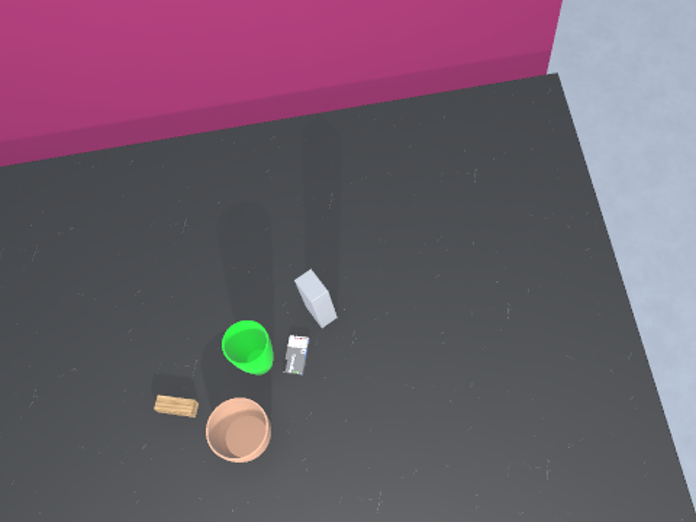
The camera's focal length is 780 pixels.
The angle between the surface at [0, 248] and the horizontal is 0°.
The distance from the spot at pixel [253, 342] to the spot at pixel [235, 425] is 0.127 m.
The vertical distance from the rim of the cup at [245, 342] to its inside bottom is 0.099 m.
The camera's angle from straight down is 24°.
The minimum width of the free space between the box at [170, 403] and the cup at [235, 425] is 0.047 m.
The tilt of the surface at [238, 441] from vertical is 90°.
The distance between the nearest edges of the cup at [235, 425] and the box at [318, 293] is 0.157 m.
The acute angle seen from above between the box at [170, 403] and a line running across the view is 10°.
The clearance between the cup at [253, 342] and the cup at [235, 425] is 0.041 m.
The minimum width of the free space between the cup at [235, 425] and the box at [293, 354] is 0.073 m.
